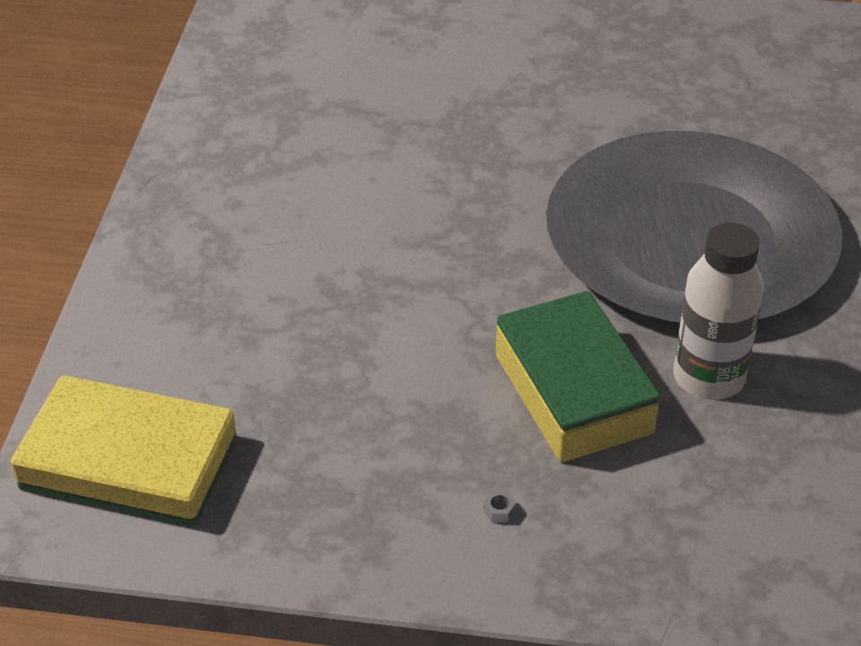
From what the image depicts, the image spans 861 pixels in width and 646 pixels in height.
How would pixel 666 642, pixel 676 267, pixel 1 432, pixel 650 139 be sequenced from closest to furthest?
1. pixel 666 642
2. pixel 676 267
3. pixel 650 139
4. pixel 1 432

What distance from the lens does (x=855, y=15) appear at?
1.27 meters

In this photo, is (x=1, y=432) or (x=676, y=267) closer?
(x=676, y=267)

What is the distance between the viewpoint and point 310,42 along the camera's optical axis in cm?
124.9

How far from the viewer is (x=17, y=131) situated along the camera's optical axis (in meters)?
2.29

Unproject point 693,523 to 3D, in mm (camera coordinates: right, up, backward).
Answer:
(150, -114, -912)

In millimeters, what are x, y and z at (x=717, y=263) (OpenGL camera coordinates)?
(164, 34, -915)

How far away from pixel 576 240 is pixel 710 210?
0.10 meters

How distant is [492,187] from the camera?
3.687 feet

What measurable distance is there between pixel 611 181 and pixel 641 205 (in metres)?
0.03

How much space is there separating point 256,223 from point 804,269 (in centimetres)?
36.9

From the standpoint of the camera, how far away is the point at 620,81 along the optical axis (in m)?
1.21

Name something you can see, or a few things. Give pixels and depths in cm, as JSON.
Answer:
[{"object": "plate", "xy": [667, 212], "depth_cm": 109.8}, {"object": "sponge", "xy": [576, 376], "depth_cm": 94.6}]

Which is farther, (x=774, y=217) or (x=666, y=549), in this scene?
(x=774, y=217)

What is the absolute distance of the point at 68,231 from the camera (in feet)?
7.00

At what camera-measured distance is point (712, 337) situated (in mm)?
943

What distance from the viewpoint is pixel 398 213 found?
110.3 centimetres

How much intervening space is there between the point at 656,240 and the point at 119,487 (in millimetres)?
401
